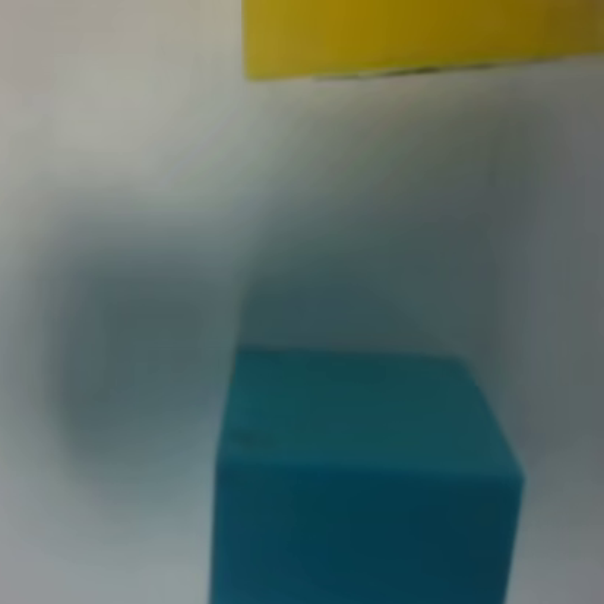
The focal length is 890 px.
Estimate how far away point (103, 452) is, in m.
0.161
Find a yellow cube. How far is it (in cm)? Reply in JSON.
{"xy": [429, 31], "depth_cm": 10.1}
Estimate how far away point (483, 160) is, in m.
0.144
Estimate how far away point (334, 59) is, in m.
0.105
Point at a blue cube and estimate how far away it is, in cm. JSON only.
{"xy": [359, 512], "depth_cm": 11.5}
